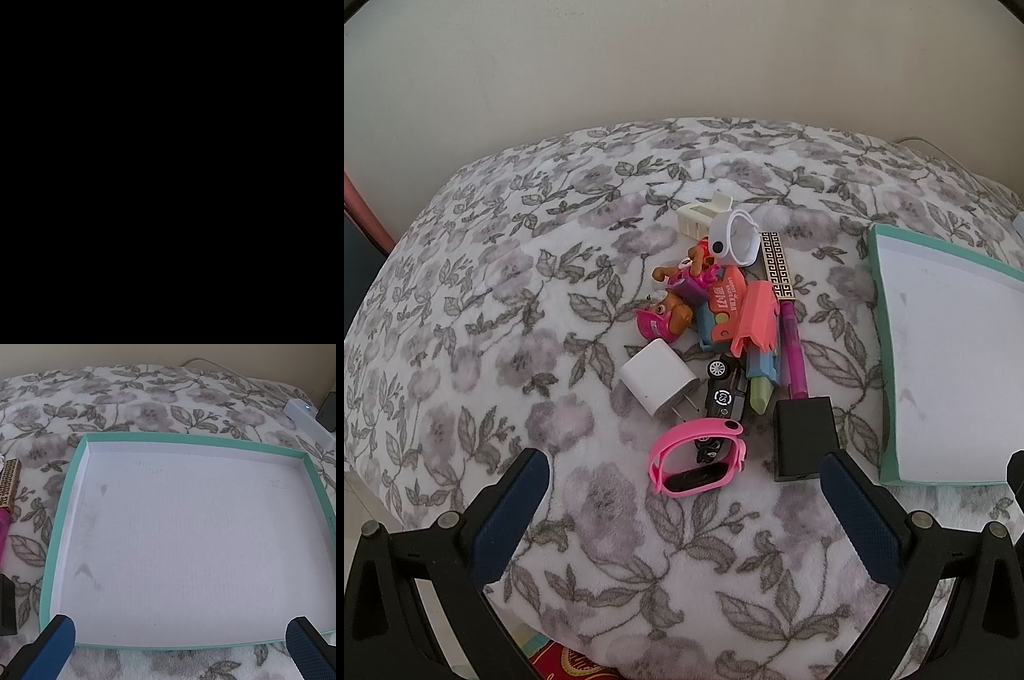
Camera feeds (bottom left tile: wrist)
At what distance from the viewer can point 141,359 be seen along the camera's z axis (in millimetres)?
501

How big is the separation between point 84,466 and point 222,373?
1.260ft

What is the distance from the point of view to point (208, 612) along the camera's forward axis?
0.211 meters

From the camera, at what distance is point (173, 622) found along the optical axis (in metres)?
0.204

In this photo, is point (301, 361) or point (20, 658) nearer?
point (20, 658)

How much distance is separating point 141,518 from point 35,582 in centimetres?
12.6

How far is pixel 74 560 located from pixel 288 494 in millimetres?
262

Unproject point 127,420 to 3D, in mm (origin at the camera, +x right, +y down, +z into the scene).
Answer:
(-62, -139, 361)

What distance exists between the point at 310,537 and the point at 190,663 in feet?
0.645

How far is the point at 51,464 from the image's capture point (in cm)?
30.5

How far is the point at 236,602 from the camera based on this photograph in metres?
0.217

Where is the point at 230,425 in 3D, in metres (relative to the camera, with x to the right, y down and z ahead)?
(0.095, -0.136, 0.372)

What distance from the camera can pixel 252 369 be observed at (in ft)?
1.676

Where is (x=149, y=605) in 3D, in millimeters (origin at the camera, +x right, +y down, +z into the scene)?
(-17, 82, 211)

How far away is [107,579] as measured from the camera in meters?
0.222

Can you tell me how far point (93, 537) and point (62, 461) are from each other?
0.128 m

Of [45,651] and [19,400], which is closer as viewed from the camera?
[45,651]

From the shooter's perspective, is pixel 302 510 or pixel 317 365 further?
pixel 317 365

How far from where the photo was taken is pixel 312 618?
210mm

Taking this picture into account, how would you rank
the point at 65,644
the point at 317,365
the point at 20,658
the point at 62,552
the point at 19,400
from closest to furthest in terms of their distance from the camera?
the point at 20,658
the point at 65,644
the point at 62,552
the point at 19,400
the point at 317,365

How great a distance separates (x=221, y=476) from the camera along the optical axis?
0.304 m

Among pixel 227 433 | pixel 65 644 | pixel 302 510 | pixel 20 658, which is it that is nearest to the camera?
pixel 20 658

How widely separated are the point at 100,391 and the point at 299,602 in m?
0.441
